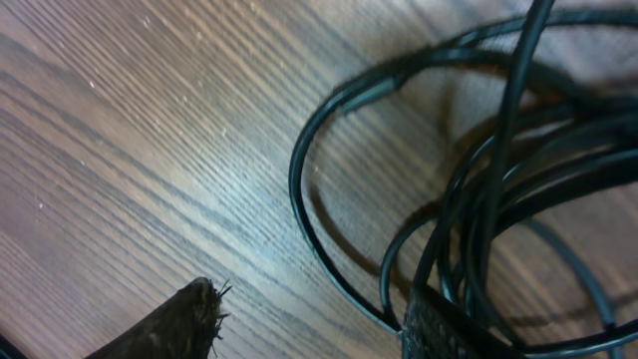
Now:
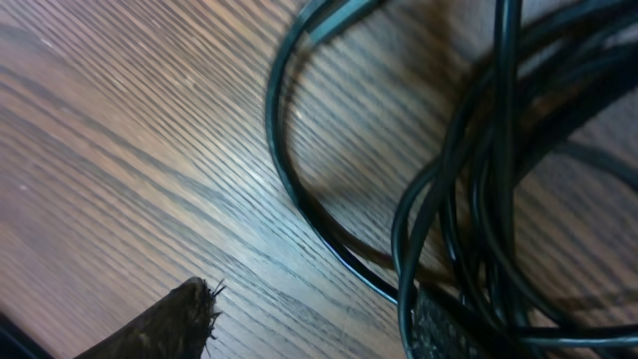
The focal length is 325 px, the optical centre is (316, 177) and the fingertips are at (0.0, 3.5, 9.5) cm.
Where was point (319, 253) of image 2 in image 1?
[322, 281]
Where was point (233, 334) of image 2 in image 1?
[235, 347]
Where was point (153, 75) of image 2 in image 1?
[191, 124]
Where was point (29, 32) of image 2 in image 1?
[78, 75]
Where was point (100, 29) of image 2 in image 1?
[148, 82]
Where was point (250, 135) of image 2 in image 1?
[273, 181]
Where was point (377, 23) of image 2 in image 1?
[384, 107]
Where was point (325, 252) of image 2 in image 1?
[327, 280]
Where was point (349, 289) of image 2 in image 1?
[344, 311]
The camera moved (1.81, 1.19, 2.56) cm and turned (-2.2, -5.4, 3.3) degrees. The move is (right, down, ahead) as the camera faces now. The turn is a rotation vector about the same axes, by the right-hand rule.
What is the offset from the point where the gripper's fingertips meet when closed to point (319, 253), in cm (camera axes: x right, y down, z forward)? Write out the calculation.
Same point in image 1: (322, 281)
Lens distortion: small
Corrected for the turn = (322, 281) rotated by (2.2, 5.4, -3.3) degrees = (358, 267)
Parallax in x = 358 - 319 = 39 px
Pixels from centre = 358 - 316 = 42 px
Depth = (focal length * move right - pixels from centre * move ahead) / parallax = (325 * 1.81 - 42 * 2.56) / 39 = (588.25 - 107.52) / 39 = 480.73 / 39 = 12.3 cm
Right of the camera = (x - centre x) * depth / focal length = (319 - 316) * 12.3 / 325 = 0.1 cm
Down from the camera = (y - centre y) * depth / focal length = (253 - 177) * 12.3 / 325 = 2.9 cm
Offset = (right, down, depth) - fingertips = (0.1, 2.9, 12.3) - (0.0, 3.5, 9.5) = (0.1, -0.6, 2.8) cm
Between the fingers? no
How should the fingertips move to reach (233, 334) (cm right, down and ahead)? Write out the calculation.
Same point in image 1: (235, 347)
Lens distortion: small
Corrected for the turn = (235, 347) rotated by (2.2, 5.4, -3.3) degrees = (277, 332)
Parallax in x = 277 - 233 = 44 px
Pixels from centre = 277 - 316 = -39 px
Depth = (focal length * move right - pixels from centre * move ahead) / parallax = (325 * 1.81 - (-39) * 2.56) / 44 = (588.25 - (-99.84)) / 44 = 688.09 / 44 = 15.6 cm
Right of the camera = (x - centre x) * depth / focal length = (233 - 316) * 15.6 / 325 = -4.0 cm
Down from the camera = (y - centre y) * depth / focal length = (334 - 177) * 15.6 / 325 = 7.5 cm
Offset = (right, down, depth) - fingertips = (-4.0, 7.5, 15.6) - (0.0, 3.5, 9.5) = (-4.0, 4.0, 6.1) cm
Between the fingers? no
